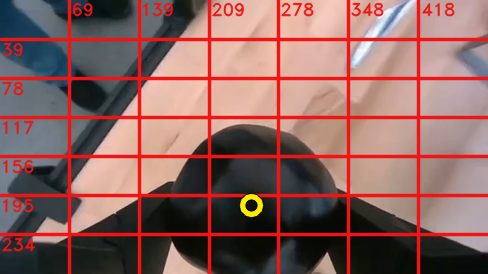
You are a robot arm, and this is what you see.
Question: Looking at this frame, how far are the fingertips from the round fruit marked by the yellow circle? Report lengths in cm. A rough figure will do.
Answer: 3 centimetres

